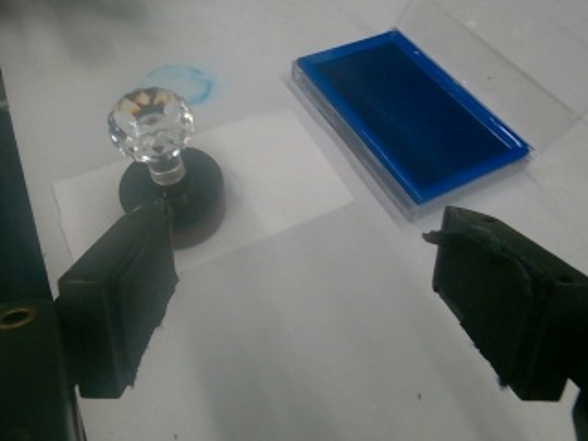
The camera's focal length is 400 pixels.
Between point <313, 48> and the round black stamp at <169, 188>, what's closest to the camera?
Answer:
the round black stamp at <169, 188>
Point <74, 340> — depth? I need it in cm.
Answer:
6.4 cm
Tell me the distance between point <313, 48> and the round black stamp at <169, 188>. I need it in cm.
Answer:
17.9 cm
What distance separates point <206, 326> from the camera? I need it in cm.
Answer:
18.3 cm
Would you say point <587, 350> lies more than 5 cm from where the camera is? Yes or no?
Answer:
yes
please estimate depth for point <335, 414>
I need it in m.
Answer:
0.167 m
